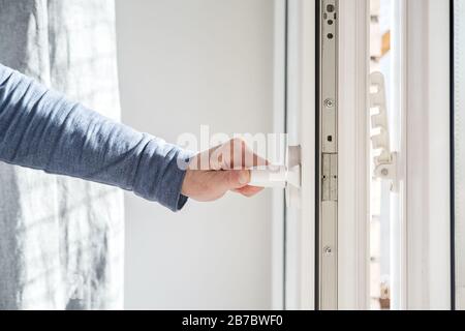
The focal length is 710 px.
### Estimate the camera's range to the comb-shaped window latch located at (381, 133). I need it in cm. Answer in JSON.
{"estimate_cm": 95.0}

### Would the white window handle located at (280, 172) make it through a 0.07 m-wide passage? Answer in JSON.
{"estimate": true}

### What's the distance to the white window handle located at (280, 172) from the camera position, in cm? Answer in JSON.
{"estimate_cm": 89.6}

